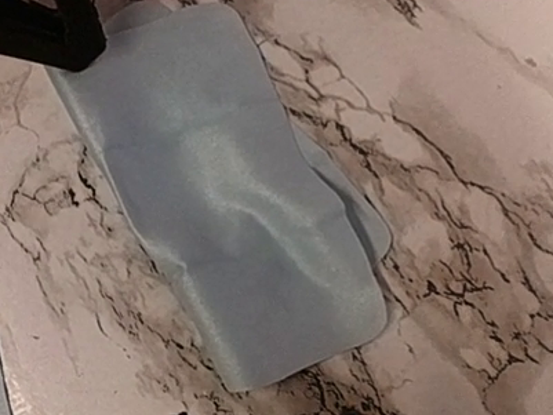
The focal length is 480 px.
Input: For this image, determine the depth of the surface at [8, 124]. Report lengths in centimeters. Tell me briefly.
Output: Roughly 15.6 cm from the viewpoint.
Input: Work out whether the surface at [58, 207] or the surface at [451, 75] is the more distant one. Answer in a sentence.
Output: I'd go with the surface at [451, 75].
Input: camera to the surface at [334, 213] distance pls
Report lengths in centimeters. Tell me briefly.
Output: 15.1 cm from the camera.
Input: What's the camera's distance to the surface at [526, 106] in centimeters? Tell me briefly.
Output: 17.7 cm.
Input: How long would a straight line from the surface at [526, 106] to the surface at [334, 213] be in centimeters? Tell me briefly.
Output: Around 9.9 cm.
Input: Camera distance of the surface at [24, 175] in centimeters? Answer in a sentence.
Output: The camera is 15.2 cm from the surface at [24, 175].
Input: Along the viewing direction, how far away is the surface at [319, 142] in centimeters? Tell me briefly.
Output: 16.4 cm from the camera.
